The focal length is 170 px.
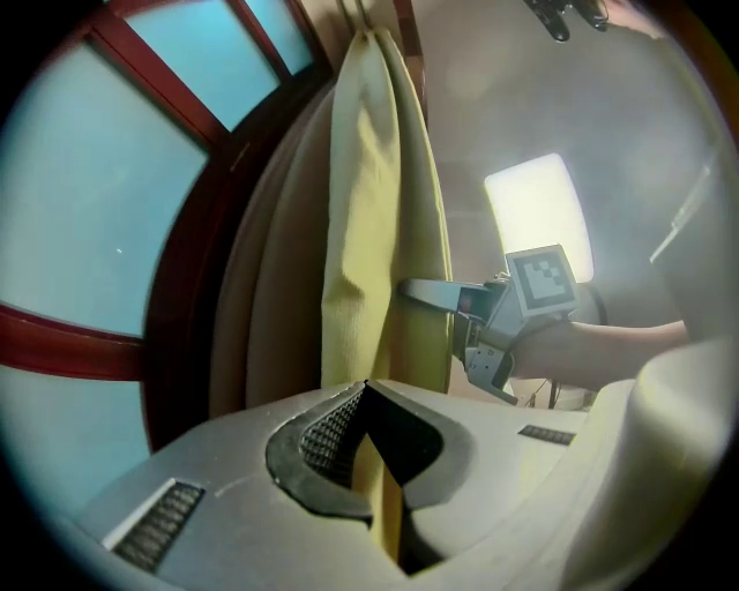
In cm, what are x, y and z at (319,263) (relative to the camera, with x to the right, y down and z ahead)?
(-3.8, -2.3, 14.1)

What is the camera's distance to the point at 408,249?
18.9cm

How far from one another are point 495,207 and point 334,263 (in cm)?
65.9

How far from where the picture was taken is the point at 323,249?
142 mm

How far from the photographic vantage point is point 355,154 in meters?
0.134

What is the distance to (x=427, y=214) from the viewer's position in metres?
0.184

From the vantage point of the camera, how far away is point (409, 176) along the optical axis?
0.191 metres

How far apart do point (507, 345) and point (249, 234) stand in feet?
0.879

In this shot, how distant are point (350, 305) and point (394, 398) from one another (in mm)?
71

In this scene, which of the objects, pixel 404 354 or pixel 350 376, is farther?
pixel 404 354

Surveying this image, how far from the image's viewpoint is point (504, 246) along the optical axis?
1.613ft

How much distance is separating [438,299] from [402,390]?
105 millimetres

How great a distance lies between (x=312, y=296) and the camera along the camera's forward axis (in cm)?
13.9

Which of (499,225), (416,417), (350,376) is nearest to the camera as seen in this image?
(416,417)

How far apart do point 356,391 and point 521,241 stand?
666 mm

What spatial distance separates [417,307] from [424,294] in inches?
0.60

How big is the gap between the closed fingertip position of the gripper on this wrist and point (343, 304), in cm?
5.3

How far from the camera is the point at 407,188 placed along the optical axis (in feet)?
0.628

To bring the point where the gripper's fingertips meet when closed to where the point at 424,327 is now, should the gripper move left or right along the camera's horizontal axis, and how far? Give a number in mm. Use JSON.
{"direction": "right", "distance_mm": 52}

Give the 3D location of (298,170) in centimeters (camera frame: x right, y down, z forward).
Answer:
(-6.5, -11.8, 14.3)

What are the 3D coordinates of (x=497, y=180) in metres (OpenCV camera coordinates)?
(0.465, -0.390, 0.462)

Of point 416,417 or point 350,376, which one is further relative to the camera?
point 350,376

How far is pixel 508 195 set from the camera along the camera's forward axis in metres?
0.445

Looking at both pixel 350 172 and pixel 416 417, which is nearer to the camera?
pixel 416 417

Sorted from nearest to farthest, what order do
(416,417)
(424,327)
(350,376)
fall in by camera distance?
(416,417)
(350,376)
(424,327)

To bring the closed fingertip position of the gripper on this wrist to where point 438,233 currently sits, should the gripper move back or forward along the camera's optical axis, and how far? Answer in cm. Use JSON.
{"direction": "forward", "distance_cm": 7.3}

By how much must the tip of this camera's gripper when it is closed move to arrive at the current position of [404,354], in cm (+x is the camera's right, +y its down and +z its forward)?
(3.3, 1.2, 6.0)
